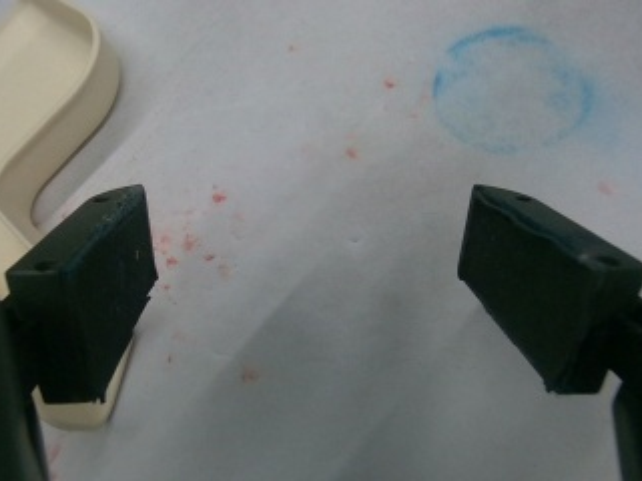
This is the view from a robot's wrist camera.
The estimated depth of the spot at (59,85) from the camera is 178 mm.
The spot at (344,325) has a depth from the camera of 121 mm.
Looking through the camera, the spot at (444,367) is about 114 mm away.
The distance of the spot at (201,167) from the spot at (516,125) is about 102 mm.
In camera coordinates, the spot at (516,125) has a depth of 137 mm.
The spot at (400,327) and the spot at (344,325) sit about 15 mm from each other.
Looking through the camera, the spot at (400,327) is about 119 mm away.
